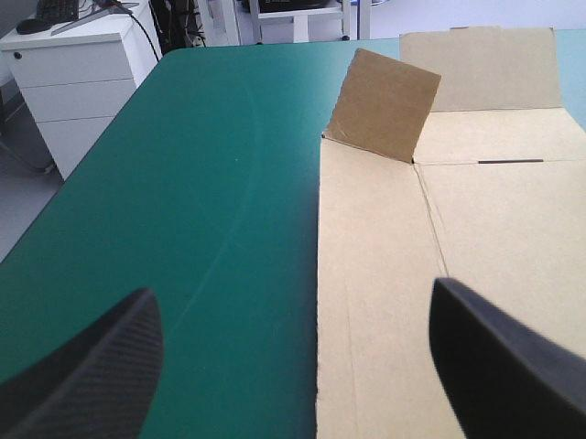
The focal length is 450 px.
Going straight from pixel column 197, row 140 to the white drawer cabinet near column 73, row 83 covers 122.2 centimetres.
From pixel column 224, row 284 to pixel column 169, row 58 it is 49.0 centimetres.
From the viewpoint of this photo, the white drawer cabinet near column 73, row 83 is 152.8 centimetres away.
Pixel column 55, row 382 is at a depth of 7.5 centimetres.
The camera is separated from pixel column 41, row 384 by 7.5 centimetres.
